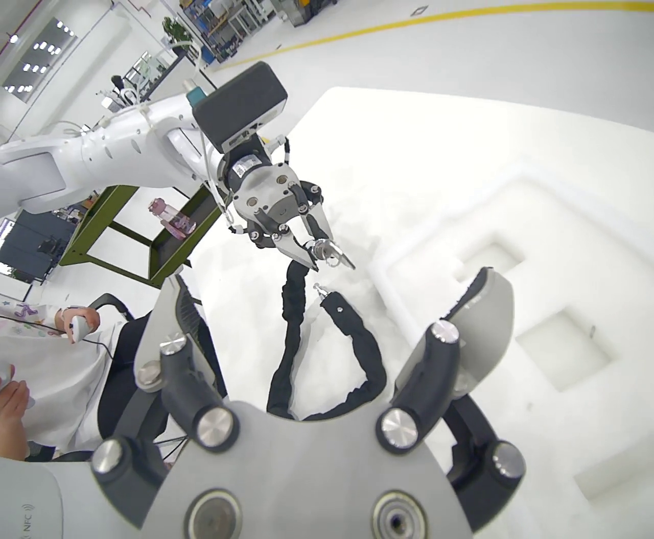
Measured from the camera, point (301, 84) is 257 cm away.
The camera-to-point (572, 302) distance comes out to 18 cm.
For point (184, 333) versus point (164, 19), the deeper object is point (164, 19).
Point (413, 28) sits 181 cm from the camera.
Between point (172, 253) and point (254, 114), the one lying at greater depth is point (172, 253).
